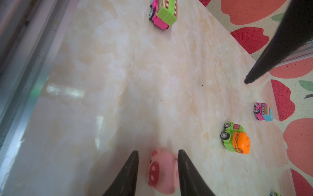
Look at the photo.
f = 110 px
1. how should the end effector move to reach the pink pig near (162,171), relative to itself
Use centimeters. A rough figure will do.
About 1 centimetre to the right, 1 centimetre down and 1 centimetre back.
